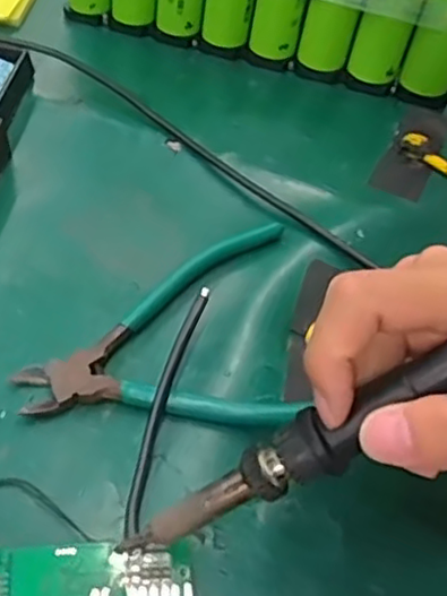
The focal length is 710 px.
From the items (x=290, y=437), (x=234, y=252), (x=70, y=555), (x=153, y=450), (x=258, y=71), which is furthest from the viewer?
(x=258, y=71)

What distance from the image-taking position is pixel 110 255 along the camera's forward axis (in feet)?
1.226

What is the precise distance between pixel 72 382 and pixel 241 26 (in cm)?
27.9

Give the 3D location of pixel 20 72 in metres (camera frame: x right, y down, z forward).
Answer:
(-0.130, -0.144, 0.428)

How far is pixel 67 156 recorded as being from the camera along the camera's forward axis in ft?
1.351

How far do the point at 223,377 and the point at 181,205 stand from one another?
0.112 meters

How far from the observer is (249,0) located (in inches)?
17.63

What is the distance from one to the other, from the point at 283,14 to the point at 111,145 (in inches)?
5.69

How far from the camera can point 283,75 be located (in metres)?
0.473

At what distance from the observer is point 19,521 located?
293 mm

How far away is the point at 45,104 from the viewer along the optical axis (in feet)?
1.412

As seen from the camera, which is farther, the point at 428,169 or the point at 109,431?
the point at 428,169

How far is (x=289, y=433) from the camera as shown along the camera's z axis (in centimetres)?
25.2

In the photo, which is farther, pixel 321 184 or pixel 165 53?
pixel 165 53

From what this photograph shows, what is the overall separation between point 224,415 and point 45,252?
0.425 feet

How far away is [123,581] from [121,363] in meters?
0.098

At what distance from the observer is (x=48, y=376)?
0.324 m

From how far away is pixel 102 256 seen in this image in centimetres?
37.3

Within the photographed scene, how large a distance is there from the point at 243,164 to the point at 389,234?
0.298 ft

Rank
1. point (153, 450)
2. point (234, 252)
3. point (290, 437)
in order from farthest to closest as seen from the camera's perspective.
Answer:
point (234, 252) > point (153, 450) > point (290, 437)

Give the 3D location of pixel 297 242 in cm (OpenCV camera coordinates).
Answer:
(3.9, -3.1, 38.5)

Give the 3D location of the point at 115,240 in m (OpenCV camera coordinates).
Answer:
(-0.059, -0.031, 0.380)
